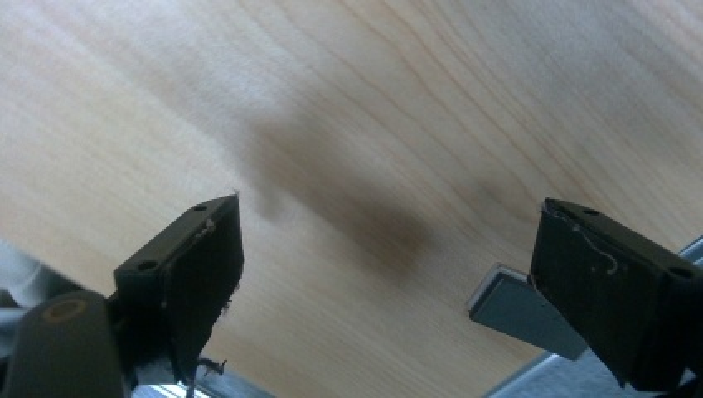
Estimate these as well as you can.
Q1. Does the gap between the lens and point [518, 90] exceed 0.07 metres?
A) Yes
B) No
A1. A

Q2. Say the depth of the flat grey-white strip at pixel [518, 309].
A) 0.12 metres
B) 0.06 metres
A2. A

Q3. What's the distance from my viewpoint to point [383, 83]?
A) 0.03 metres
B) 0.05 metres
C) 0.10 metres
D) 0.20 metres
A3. C

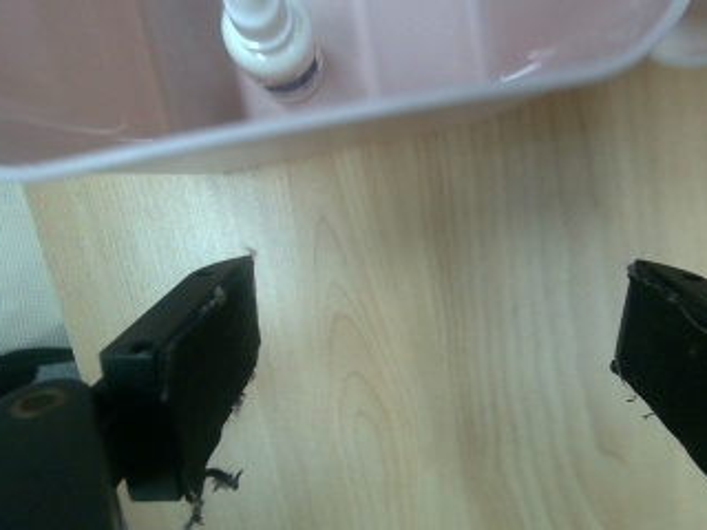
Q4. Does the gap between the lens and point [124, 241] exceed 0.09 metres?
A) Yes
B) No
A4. A

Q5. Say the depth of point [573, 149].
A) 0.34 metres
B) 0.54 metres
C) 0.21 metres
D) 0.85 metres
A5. C

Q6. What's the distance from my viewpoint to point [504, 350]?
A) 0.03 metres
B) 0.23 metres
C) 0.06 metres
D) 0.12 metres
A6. B

